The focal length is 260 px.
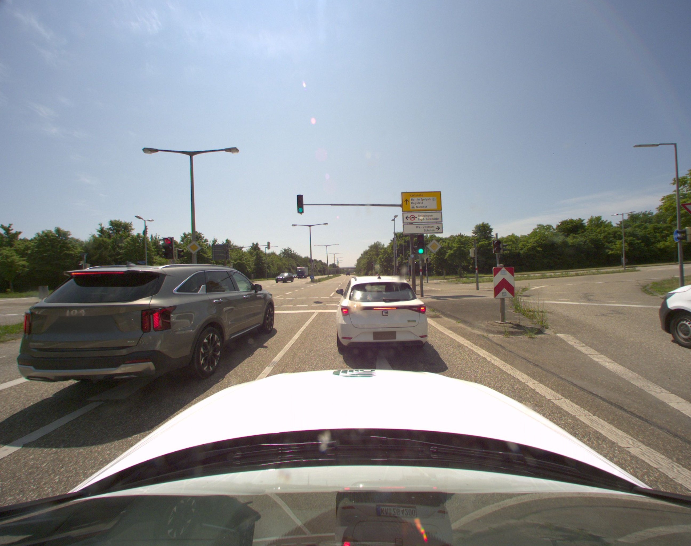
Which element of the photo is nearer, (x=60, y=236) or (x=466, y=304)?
(x=466, y=304)

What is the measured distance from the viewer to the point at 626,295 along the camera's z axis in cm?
1267

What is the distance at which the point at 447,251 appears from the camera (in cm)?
5446

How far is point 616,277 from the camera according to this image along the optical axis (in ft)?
82.2

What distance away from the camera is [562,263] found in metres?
55.4

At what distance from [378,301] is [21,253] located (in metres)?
64.8

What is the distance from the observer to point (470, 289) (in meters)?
18.6

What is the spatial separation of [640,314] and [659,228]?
7933 centimetres

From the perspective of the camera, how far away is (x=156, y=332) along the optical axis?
10.1 feet

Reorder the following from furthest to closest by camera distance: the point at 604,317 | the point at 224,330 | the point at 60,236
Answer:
the point at 60,236 → the point at 604,317 → the point at 224,330

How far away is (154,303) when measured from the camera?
3150 mm

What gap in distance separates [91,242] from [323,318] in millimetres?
60678

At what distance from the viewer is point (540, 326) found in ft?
19.8

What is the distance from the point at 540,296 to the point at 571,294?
68.5 inches

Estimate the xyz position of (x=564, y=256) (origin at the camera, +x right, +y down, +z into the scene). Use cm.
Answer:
(4531, -319, 5469)

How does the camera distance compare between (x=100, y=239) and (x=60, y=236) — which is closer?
(x=60, y=236)

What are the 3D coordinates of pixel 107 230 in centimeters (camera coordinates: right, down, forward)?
(-4821, -808, 5122)

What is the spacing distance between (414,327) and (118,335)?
3.97m

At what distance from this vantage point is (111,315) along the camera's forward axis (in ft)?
9.95

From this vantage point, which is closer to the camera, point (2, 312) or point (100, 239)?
point (2, 312)

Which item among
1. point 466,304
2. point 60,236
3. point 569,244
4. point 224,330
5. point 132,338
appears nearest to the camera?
point 132,338

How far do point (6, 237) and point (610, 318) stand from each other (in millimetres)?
75584

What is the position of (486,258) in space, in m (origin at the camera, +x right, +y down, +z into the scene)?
(27.78, -2.66, 52.82)
